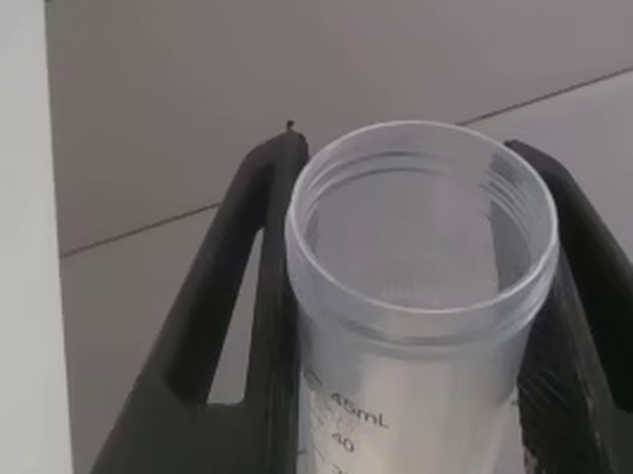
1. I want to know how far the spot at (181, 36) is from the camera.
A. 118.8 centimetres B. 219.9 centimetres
A
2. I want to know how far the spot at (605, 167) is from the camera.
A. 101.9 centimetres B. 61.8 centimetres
A
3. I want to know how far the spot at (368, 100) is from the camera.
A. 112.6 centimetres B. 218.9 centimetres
A
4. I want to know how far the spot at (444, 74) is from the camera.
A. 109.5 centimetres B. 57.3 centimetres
A
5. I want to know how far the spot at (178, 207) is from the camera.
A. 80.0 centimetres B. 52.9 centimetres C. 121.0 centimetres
C
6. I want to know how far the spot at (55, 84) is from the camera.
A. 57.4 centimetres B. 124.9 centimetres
B
